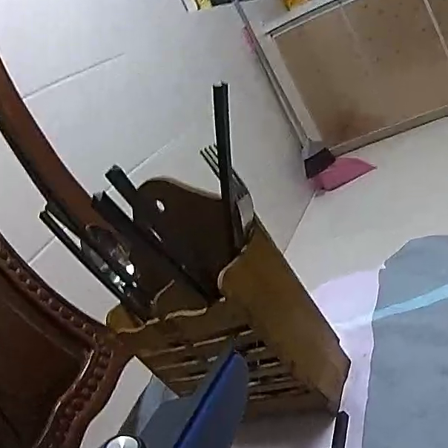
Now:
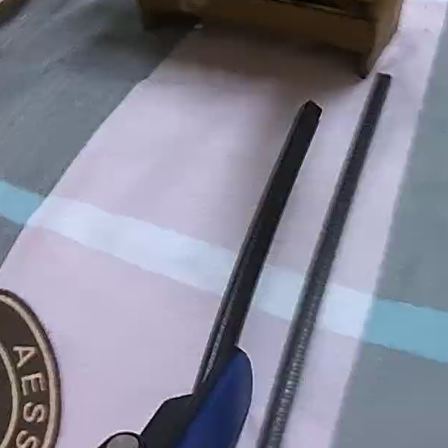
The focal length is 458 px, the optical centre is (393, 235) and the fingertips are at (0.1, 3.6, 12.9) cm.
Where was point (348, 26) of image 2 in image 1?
[306, 397]
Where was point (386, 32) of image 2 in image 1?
[333, 381]
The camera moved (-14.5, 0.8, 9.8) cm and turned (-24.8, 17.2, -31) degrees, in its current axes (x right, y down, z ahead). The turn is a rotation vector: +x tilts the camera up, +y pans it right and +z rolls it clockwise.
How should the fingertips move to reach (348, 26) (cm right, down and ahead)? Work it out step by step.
Match in image 1: (306, 397)
Lens distortion: large, but it has little effect on this depth
Without the rotation = (306, 397) rotated by (24.8, -17.2, 31) degrees = (134, 94)
Parallax in x = 134 - 348 = -214 px
Pixels from centre = 134 - 393 = -259 px
Depth = (focal length * move right - pixels from centre * move ahead) / parallax = (458 * (-14.5) - (-259) * 9.8) / (-214) = (-6641 - (-2538.2)) / (-214) = -4102.8 / (-214) = 19.2 cm
Right of the camera ~ -2.1 cm
Down from the camera ~ -9.5 cm
Offset = (right, down, depth) - fingertips = (-2.1, -9.5, 19.2) - (0.1, 3.6, 12.9) = (-2.2, -13.1, 6.3) cm
Between the fingers? no
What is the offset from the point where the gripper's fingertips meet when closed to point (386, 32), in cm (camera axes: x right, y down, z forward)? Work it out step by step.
Match in image 1: (333, 381)
Lens distortion: large, but it has little effect on this depth
Without the rotation = (333, 381) rotated by (24.8, -17.2, 31) degrees = (171, 95)
Parallax in x = 171 - 386 = -215 px
Pixels from centre = 171 - 393 = -222 px
Depth = (focal length * move right - pixels from centre * move ahead) / parallax = (458 * (-14.5) - (-222) * 9.8) / (-215) = (-6641 - (-2175.6)) / (-215) = -4465.4 / (-215) = 20.8 cm
Right of the camera ~ -0.3 cm
Down from the camera ~ -9.9 cm
Offset = (right, down, depth) - fingertips = (-0.3, -9.9, 20.8) - (0.1, 3.6, 12.9) = (-0.4, -13.5, 7.9) cm
Between the fingers? no
